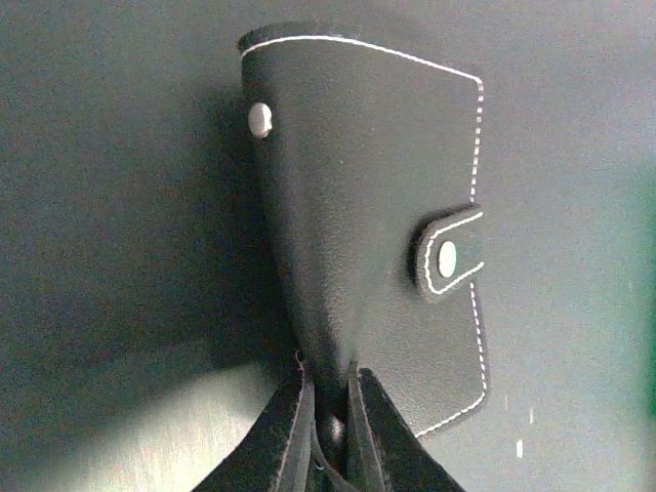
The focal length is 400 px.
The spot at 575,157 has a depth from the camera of 20.3 centimetres.
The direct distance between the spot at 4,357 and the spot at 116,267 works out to 2.5 centimetres.
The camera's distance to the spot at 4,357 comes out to 7.5 centimetres.
